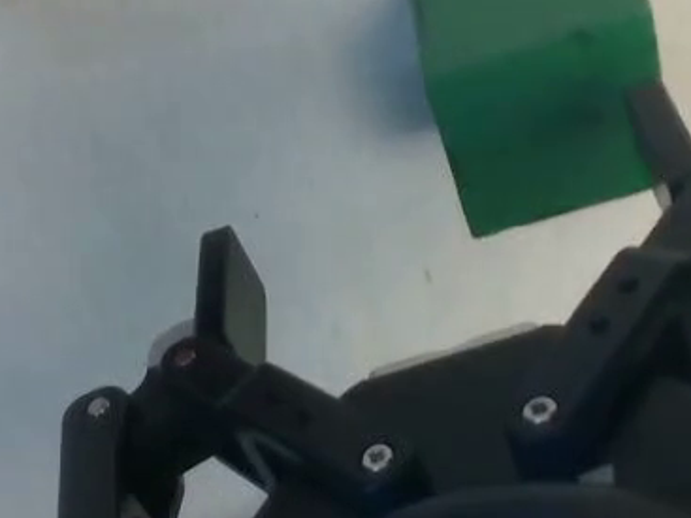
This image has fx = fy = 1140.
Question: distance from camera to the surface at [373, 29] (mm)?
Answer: 302

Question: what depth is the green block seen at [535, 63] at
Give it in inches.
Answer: 9.8

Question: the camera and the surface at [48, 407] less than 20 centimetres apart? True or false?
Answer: False

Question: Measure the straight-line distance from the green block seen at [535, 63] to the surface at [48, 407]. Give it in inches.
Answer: 8.7

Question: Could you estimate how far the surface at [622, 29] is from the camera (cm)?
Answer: 24.4

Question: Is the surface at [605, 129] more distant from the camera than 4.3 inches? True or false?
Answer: True

